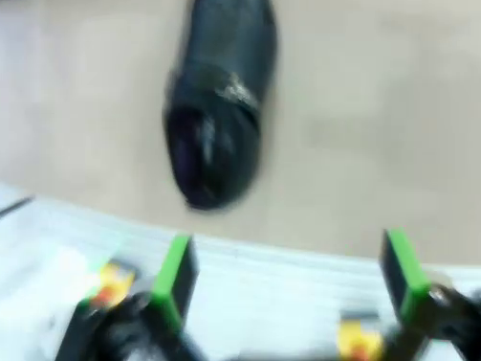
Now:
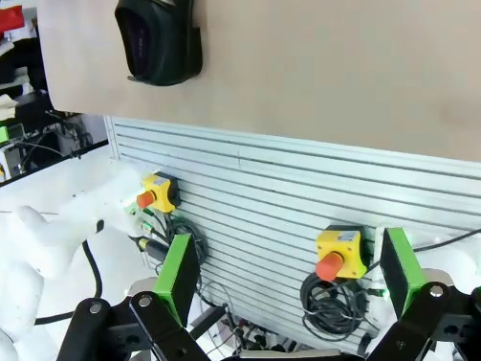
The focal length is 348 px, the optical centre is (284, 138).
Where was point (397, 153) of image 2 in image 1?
hidden
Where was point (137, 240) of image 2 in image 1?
hidden
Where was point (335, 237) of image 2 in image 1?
[355, 326]
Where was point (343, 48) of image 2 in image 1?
[446, 176]
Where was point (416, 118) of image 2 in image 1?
out of view
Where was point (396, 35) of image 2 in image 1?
out of view
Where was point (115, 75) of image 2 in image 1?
[87, 153]
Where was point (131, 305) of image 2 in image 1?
on the gripper
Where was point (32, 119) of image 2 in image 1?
out of view
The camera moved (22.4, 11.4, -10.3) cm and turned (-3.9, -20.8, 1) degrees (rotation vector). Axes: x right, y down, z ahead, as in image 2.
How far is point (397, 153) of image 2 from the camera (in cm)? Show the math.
Same point in image 1: hidden, so can't triangulate
Estimated depth ≈ 51.5 cm
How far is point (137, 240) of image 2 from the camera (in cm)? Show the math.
Same point in image 1: hidden, so can't triangulate
Estimated depth ≈ 104.7 cm
